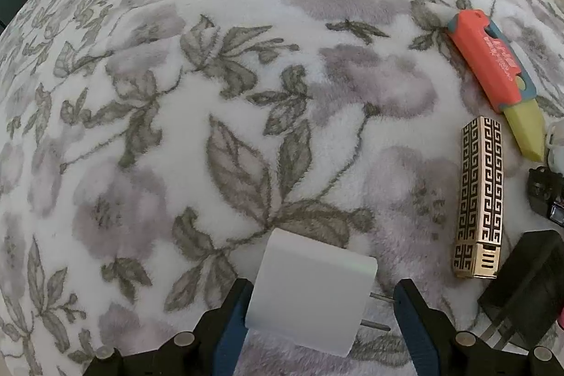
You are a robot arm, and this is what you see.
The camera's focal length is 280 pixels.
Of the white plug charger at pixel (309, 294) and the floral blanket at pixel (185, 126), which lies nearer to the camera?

The white plug charger

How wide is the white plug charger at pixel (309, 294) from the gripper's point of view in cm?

4.1 centimetres

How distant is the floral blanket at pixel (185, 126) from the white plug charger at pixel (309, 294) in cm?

10.5 centimetres

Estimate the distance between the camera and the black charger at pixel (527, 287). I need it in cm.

10.2 centimetres

